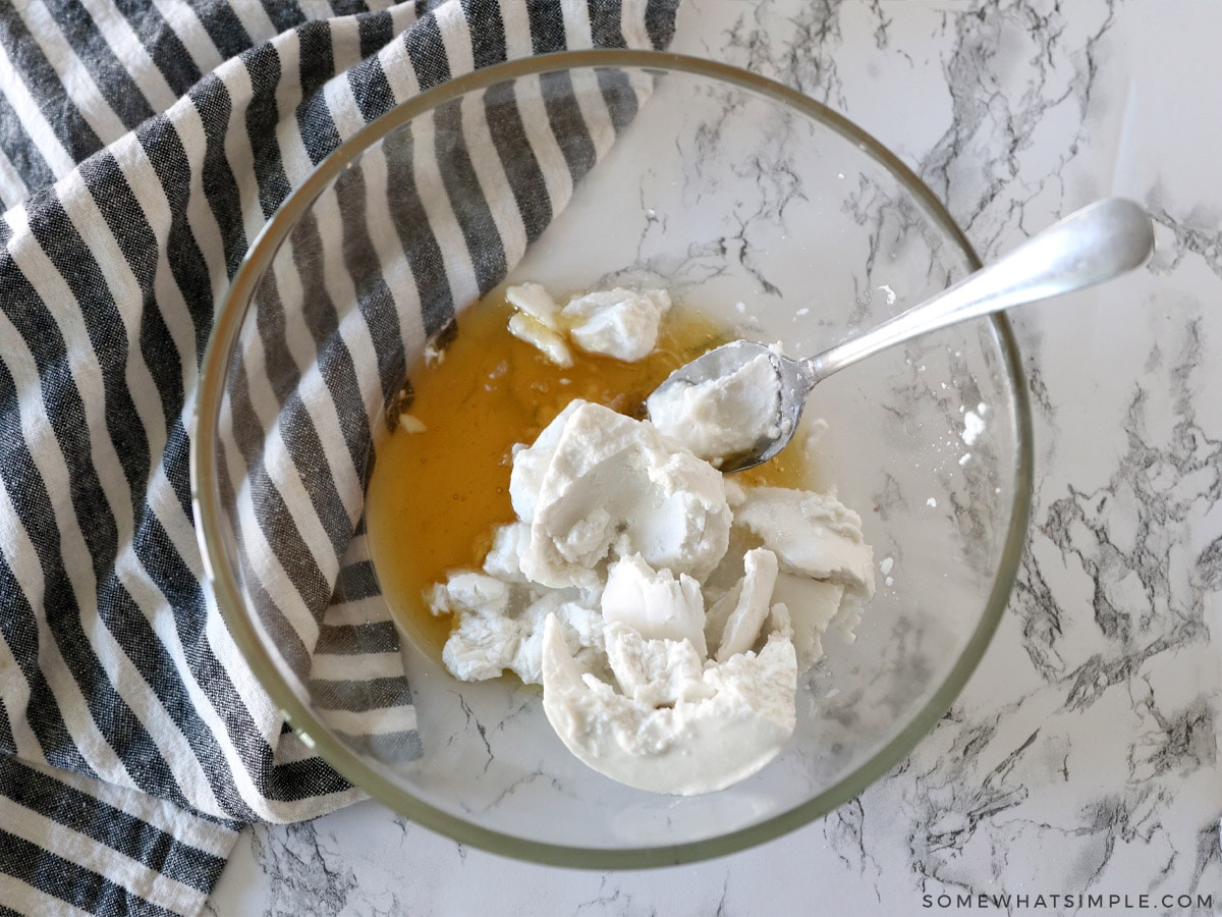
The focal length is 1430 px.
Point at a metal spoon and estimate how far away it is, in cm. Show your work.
Position in the image: (973, 295)
Opposite edges: (647, 402), (1149, 219)
Span in pixels = √((1149 − 647)² + (402 − 219)²) = 534 px
Actual span ≈ 13.1 cm
Depth = focal length × actual span ÷ span in pixels = 1430 × 13.1 ÷ 534 = 35.1 cm
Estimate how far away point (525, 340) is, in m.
0.441
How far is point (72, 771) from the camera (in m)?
0.418
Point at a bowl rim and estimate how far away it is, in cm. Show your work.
Position in the image: (373, 770)
Opposite edges: (220, 306), (965, 679)
Span in pixels = √((965 − 220)² + (679 − 306)²) = 833 px
Actual span ≈ 22.2 cm
Depth = focal length × actual span ÷ span in pixels = 1430 × 22.2 ÷ 833 = 38.1 cm
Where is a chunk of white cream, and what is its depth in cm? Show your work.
Position in the image: (670, 711)
Opposite edges: (543, 699), (794, 721)
Span in pixels = √((794 − 543)² + (721 − 699)²) = 252 px
Actual span ≈ 6.5 cm
Depth = focal length × actual span ÷ span in pixels = 1430 × 6.5 ÷ 252 = 36.9 cm
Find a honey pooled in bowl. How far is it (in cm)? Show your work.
Position in the image: (479, 442)
Opposite edges: (369, 531), (703, 314)
Span in pixels = √((703 − 369)² + (531 − 314)²) = 398 px
Actual span ≈ 12.1 cm
Depth = focal length × actual span ÷ span in pixels = 1430 × 12.1 ÷ 398 = 43.5 cm
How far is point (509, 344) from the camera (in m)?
0.442
